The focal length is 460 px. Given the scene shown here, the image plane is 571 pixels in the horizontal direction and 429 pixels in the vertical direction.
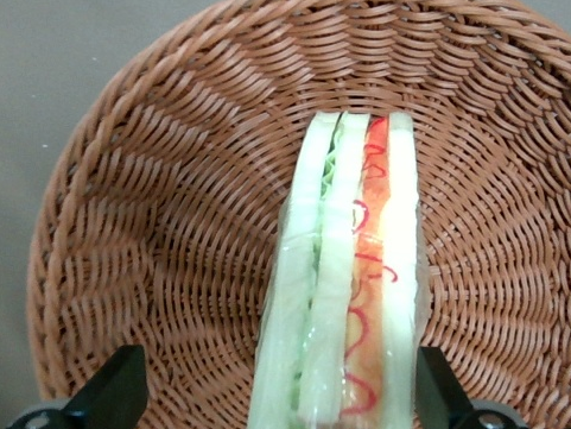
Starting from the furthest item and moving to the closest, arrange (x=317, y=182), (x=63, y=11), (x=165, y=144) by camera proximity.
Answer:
(x=63, y=11) > (x=165, y=144) > (x=317, y=182)

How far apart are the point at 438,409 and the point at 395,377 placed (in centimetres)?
2.4

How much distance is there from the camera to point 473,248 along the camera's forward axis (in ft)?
0.76

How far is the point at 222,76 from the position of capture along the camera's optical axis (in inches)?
8.15

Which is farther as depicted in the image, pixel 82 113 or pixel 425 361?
pixel 82 113

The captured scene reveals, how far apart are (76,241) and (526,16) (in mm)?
214

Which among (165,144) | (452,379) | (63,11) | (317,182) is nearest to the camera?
(452,379)

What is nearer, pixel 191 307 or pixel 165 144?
pixel 165 144

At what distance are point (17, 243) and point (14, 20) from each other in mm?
116

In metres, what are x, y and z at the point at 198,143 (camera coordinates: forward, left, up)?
(0.232, 0.043, 0.035)

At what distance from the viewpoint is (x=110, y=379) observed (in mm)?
128

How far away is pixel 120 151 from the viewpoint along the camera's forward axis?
205 millimetres

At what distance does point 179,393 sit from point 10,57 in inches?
7.71

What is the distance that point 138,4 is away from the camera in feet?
0.79

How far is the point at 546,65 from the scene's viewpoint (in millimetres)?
186

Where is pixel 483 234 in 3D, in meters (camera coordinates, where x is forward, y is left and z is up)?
(0.231, -0.103, -0.010)

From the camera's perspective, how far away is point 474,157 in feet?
0.75

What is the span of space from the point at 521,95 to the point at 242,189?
0.14 meters

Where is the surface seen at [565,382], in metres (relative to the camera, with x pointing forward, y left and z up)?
(0.229, -0.145, -0.087)

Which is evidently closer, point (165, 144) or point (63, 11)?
point (165, 144)

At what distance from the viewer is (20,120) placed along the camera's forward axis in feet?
0.82

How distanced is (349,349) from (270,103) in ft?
0.44

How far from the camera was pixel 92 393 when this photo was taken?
12.2cm
